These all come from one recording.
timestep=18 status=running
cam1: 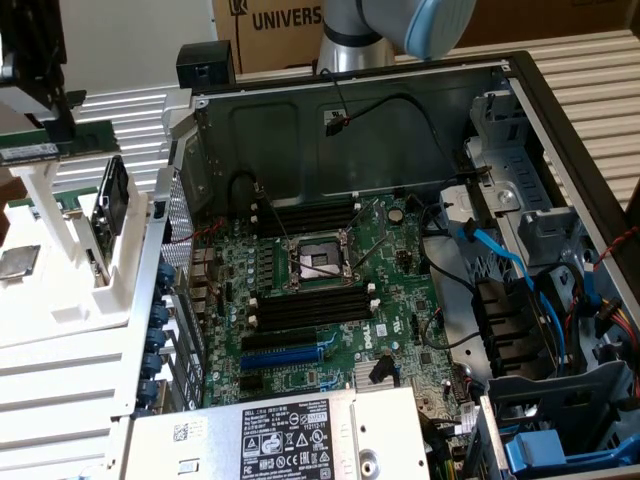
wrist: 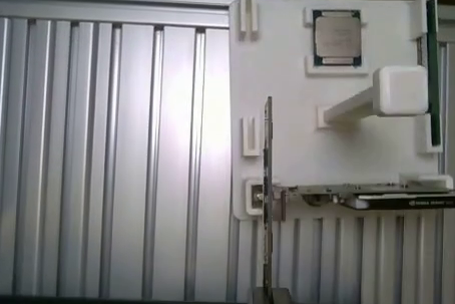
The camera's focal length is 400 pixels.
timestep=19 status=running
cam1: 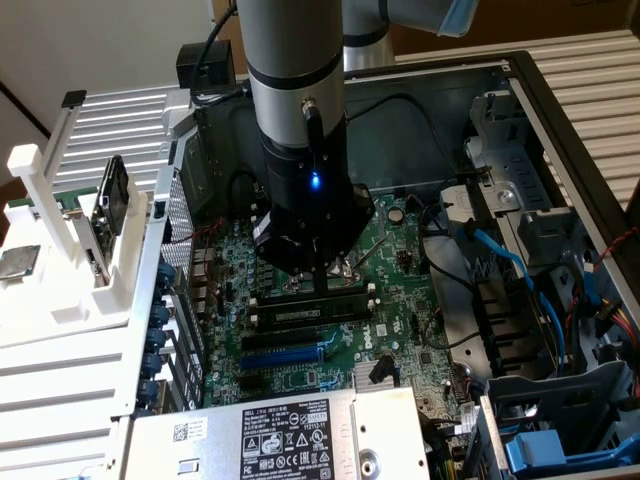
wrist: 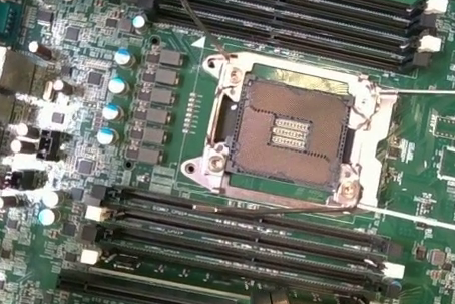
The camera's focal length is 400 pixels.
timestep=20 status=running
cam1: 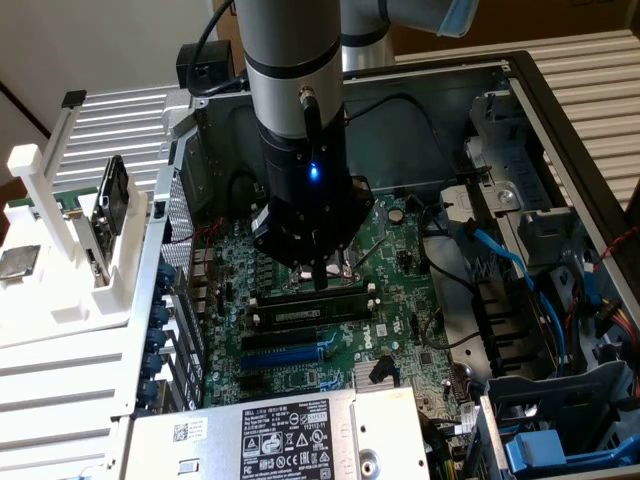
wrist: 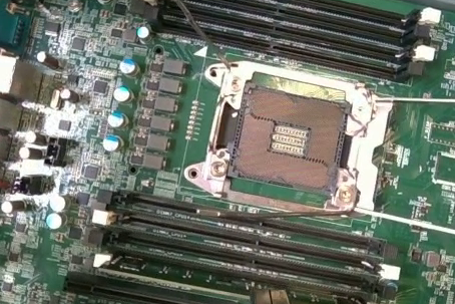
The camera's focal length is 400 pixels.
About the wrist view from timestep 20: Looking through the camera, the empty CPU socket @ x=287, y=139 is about 22cm away.
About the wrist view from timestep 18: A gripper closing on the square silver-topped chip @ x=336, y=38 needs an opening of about 4cm.
